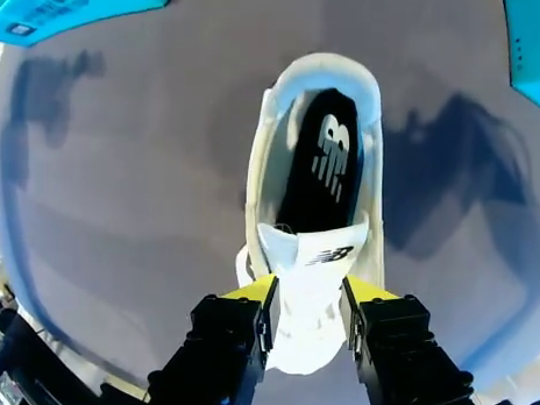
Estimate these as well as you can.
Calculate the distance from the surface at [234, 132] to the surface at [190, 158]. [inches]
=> 1.9 in
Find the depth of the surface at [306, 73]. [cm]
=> 8.7 cm
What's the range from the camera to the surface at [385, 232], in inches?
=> 8.7 in
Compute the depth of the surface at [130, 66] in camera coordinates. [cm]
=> 20.0 cm
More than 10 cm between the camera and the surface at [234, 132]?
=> Yes
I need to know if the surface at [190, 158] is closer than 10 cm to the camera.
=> No
